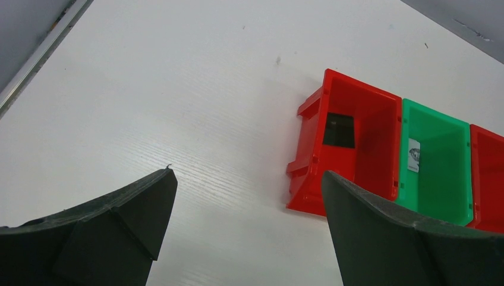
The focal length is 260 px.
From the fingertips, the distance to the green bin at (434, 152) comes to 388 millimetres.
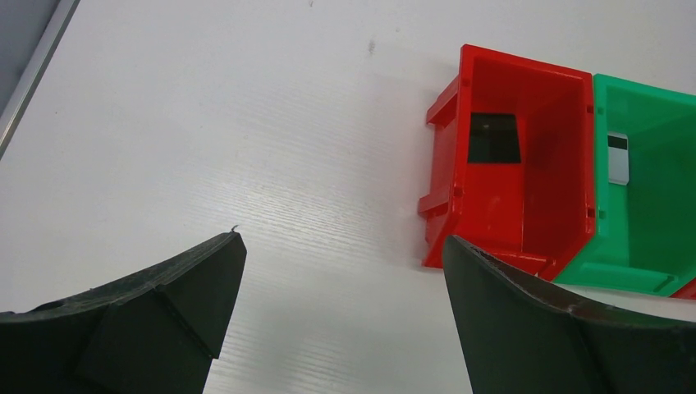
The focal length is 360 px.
From the fingertips, the distance to the red bin at (510, 115) comes to 282 millimetres.
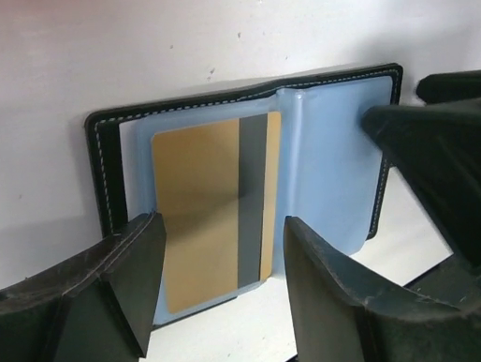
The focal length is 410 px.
From the fingertips, the distance to the card holder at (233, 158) comes to 27 millimetres.
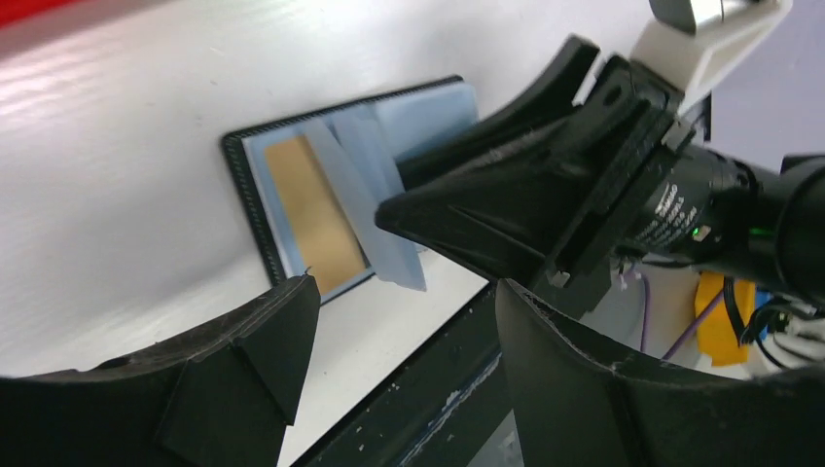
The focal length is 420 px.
From the fingertips, the distance to the card holder at (313, 161) comes to 103 millimetres.
